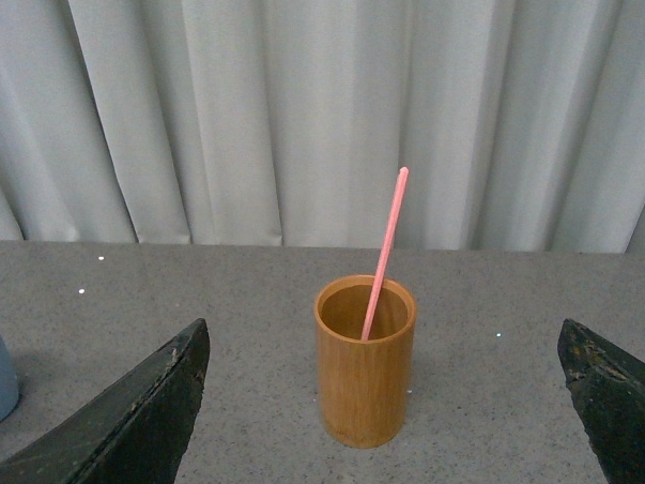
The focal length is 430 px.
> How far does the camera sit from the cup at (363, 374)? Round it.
32 centimeters
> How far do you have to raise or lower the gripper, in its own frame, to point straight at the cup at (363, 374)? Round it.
down: 18 centimeters
